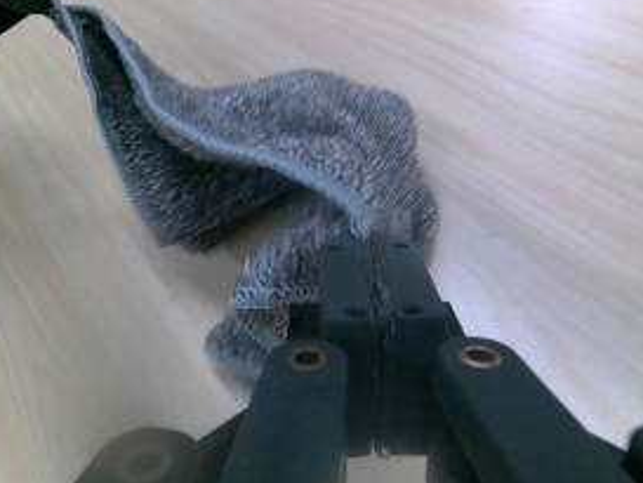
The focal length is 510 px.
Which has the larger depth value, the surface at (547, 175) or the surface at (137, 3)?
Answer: The surface at (137, 3)
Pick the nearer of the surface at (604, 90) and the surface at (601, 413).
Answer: The surface at (601, 413)
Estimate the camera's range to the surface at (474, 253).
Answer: ~236 mm
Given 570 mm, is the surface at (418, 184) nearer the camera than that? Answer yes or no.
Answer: Yes
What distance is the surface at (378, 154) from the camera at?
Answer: ~221 mm
